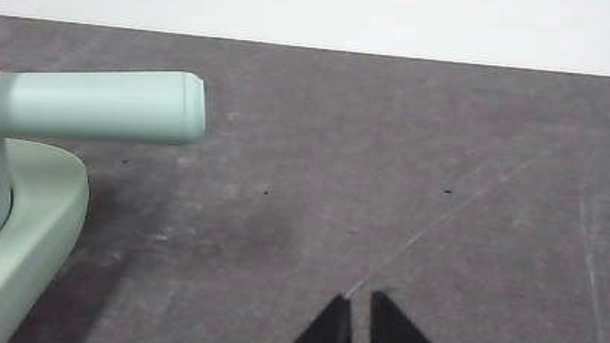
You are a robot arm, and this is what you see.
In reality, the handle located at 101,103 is 2.8cm wide.
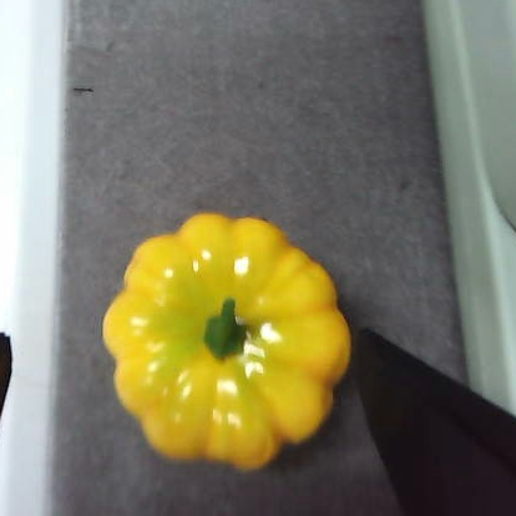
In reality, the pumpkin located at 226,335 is 7.6cm wide.
